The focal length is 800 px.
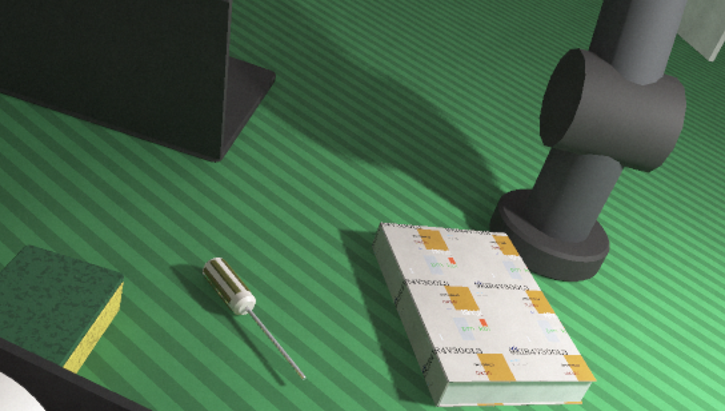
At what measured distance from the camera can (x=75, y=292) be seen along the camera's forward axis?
58.3cm

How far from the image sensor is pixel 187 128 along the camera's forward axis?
810 millimetres

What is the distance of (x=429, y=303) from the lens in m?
0.695

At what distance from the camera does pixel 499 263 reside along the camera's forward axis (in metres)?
0.780

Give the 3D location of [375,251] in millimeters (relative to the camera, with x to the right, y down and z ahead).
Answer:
(13, 45, 787)

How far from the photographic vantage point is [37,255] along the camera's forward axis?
60.5 centimetres

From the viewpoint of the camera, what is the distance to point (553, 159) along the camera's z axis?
82.0 cm

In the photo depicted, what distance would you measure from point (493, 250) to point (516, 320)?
107 millimetres

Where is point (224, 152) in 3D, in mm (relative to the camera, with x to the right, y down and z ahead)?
(-143, -54, 851)

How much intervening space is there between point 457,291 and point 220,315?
0.696 feet

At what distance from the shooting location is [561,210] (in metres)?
0.824

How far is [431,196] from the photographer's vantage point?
913mm

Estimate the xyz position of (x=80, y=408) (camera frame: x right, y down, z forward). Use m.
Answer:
(-0.163, 0.118, 0.475)

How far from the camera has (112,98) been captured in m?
0.801
